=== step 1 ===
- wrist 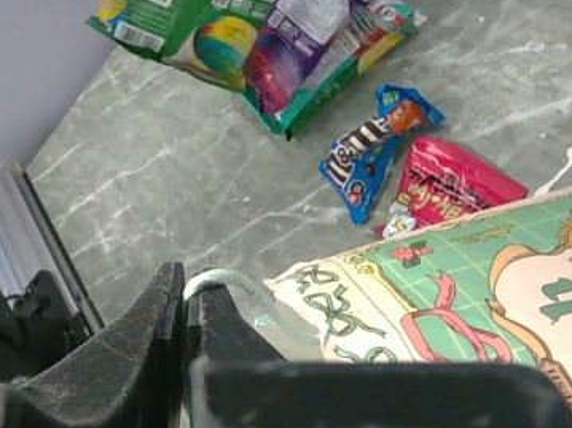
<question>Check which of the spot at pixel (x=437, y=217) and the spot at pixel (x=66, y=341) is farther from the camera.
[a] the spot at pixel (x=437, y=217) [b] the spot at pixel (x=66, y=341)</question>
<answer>b</answer>
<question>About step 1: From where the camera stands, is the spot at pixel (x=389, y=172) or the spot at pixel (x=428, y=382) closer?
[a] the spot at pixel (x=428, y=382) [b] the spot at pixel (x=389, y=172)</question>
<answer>a</answer>
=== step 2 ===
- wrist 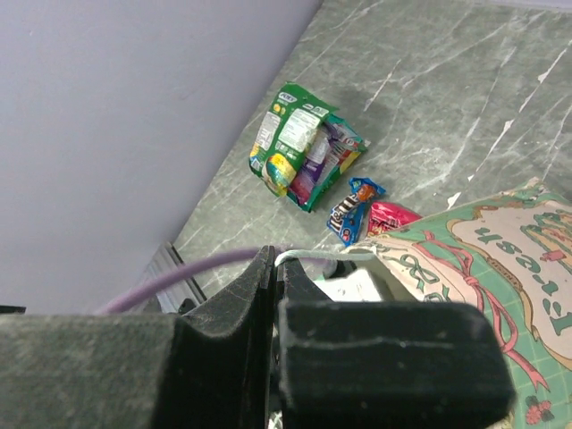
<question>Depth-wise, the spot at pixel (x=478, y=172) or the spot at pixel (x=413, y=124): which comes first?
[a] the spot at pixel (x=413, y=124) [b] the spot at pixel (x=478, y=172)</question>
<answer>b</answer>
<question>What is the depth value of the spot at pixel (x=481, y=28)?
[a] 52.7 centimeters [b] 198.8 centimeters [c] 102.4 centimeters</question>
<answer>a</answer>
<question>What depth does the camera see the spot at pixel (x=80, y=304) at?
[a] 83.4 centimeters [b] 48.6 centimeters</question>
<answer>a</answer>
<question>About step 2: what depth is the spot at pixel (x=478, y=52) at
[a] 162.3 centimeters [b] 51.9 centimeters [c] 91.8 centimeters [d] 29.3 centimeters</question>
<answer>b</answer>
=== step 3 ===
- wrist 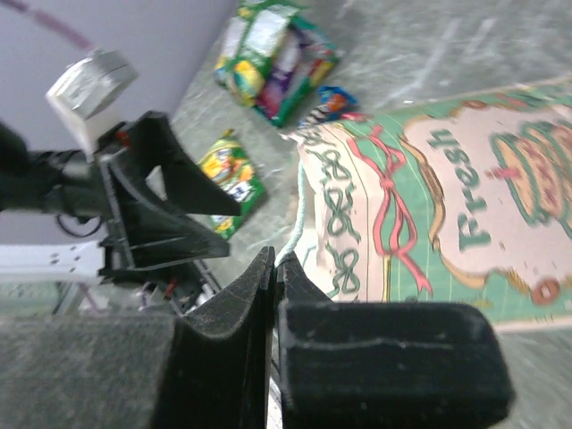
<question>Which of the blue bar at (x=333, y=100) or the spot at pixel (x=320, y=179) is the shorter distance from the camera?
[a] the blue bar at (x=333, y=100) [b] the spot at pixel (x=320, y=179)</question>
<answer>b</answer>
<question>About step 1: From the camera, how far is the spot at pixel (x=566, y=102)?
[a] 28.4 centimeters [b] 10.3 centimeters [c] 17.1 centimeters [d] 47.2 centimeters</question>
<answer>d</answer>
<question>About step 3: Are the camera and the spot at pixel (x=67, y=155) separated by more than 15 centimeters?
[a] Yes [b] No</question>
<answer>a</answer>
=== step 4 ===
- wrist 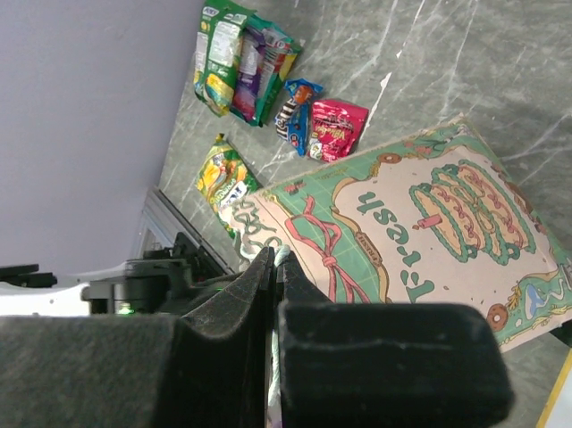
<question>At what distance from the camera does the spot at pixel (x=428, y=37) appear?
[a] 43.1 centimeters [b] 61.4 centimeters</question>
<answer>a</answer>
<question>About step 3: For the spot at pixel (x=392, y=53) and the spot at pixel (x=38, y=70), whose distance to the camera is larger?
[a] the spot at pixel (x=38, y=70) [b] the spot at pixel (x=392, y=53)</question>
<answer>a</answer>
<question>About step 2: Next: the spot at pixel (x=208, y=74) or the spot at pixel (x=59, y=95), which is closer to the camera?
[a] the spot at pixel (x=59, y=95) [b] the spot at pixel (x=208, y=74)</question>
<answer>a</answer>
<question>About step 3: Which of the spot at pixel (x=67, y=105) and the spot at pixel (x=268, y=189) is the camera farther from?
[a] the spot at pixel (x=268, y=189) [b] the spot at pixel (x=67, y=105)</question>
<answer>a</answer>
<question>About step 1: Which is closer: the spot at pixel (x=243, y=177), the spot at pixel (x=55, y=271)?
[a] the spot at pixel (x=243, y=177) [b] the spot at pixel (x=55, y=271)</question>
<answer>a</answer>
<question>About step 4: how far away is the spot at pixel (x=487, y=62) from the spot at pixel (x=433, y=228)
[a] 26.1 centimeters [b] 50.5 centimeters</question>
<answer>a</answer>
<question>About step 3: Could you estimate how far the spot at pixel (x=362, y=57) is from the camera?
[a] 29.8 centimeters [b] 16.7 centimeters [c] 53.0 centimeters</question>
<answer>c</answer>
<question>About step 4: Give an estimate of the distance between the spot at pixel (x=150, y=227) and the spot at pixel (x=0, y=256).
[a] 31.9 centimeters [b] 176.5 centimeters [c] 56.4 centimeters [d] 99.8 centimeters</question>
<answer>a</answer>
